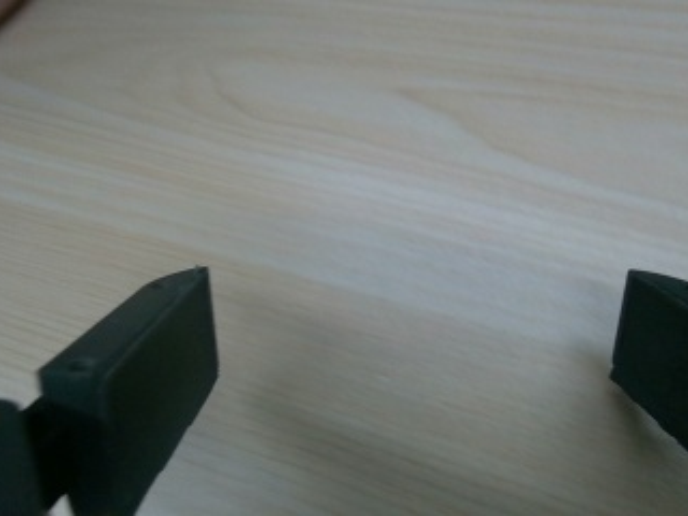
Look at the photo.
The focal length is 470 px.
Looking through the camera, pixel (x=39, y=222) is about 15 centimeters away.
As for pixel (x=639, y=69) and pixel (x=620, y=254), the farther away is pixel (x=639, y=69).
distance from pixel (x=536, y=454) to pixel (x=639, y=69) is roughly 12 centimeters
